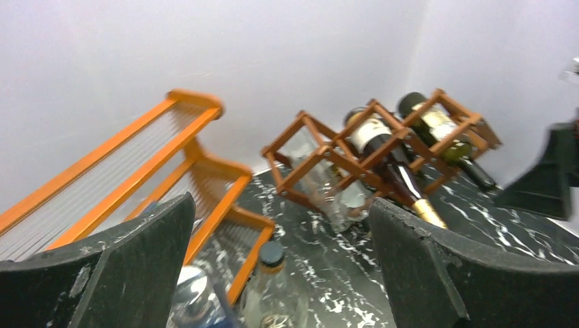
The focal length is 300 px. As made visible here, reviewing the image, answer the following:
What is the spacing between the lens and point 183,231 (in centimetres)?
13.7

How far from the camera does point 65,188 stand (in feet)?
1.150

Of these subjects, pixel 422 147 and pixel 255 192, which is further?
pixel 255 192

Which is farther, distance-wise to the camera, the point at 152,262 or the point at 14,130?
the point at 14,130

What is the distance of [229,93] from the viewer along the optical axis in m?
0.650

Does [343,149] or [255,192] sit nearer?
[343,149]

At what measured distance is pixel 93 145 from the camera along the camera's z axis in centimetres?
55.9

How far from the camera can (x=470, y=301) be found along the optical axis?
0.066 m

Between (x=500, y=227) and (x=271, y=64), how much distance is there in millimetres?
622

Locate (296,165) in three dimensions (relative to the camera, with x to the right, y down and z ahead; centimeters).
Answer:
(2.5, -0.2, 60.0)

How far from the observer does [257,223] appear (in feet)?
2.068

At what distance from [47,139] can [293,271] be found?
19.90 inches

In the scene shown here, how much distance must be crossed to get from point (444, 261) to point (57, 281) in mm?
92

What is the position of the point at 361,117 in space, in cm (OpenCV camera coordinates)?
(16.0, -10.1, 61.2)

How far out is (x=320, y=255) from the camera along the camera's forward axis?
598 mm

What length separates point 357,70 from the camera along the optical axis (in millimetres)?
805

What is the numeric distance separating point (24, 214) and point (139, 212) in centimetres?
17.3
